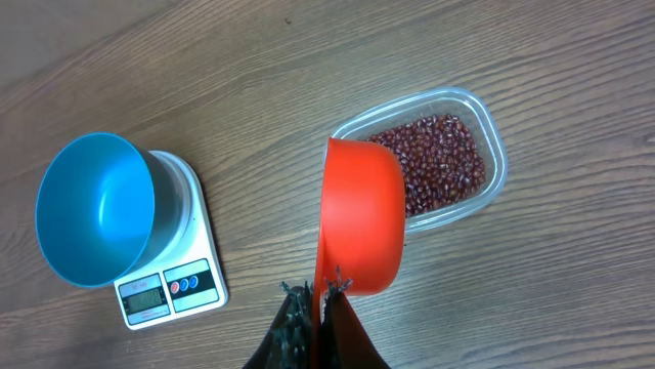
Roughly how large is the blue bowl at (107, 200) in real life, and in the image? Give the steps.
Actual size ~ 16.7 cm
Edges: (41, 248), (163, 166)
Size in the image = sqrt((163 - 41)**2 + (248 - 166)**2) = 147 px
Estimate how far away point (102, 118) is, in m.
0.501
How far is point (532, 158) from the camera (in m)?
0.340
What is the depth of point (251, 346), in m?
0.400
